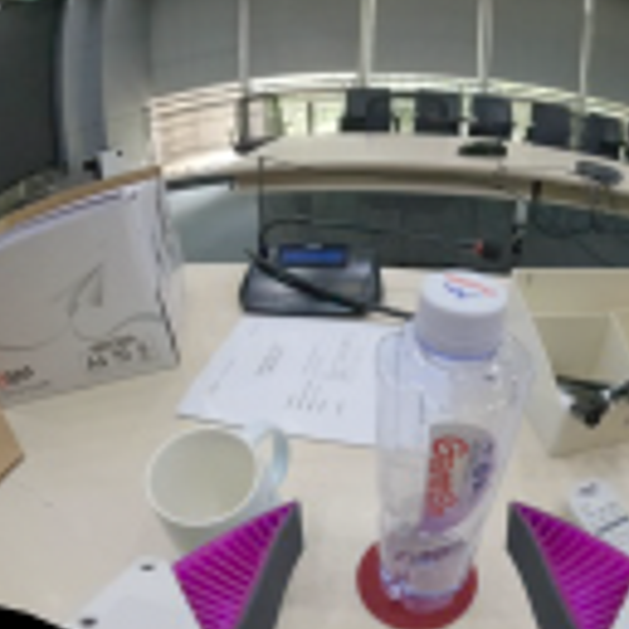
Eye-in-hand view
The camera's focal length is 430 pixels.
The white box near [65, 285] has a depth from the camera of 428 mm.
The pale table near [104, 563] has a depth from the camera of 289 mm.
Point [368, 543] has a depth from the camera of 296 mm.
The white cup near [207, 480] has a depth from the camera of 301 mm.
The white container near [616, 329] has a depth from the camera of 368 mm.
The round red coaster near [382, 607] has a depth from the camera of 247 mm.
